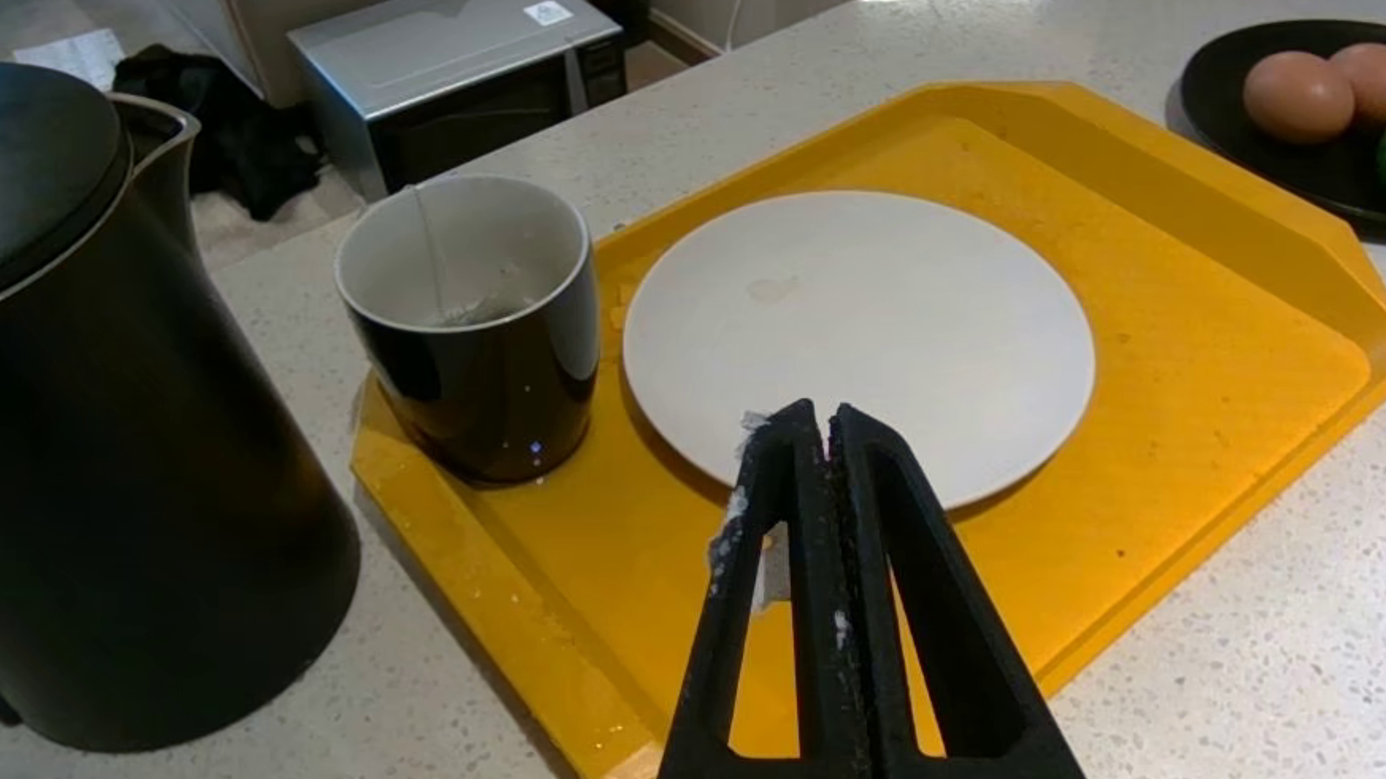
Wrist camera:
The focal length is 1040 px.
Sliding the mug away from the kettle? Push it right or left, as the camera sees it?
right
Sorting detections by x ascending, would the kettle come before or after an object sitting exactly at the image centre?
before
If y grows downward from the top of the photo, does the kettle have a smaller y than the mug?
no
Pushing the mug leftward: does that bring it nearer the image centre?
no
